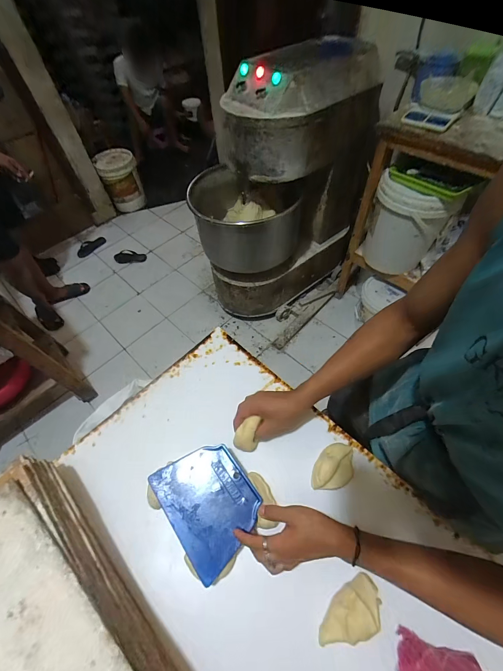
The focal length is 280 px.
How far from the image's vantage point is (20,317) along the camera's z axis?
1.282 metres

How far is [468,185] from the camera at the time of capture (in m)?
0.928

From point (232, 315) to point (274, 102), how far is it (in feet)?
3.255

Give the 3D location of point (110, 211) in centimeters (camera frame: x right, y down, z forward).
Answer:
(-116.1, -102.2, 229.1)

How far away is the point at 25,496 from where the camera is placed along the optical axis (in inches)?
14.98

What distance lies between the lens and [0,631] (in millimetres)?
310

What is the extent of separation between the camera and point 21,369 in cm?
115.1

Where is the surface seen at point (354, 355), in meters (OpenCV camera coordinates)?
(0.165, 0.032, 0.447)

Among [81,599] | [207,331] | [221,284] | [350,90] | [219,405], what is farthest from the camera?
[207,331]

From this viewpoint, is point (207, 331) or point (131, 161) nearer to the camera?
point (207, 331)

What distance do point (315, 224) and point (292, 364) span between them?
73.7 centimetres

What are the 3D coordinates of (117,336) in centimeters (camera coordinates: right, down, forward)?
(-81.7, 0.9, 169.4)

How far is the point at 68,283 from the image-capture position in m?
1.862

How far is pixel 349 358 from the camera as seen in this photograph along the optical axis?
1.475 feet

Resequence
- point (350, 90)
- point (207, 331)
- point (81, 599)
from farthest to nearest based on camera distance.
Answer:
point (207, 331) → point (350, 90) → point (81, 599)

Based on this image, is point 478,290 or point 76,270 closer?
point 478,290

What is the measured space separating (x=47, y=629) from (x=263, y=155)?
3.858 feet

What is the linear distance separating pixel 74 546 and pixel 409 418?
1.683 feet

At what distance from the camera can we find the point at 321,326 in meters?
1.594

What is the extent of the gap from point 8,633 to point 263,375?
1.573 ft

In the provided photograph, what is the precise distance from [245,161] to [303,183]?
28.9 centimetres

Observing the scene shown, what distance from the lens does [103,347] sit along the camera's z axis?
5.398ft

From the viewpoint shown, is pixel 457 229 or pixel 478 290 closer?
pixel 478 290
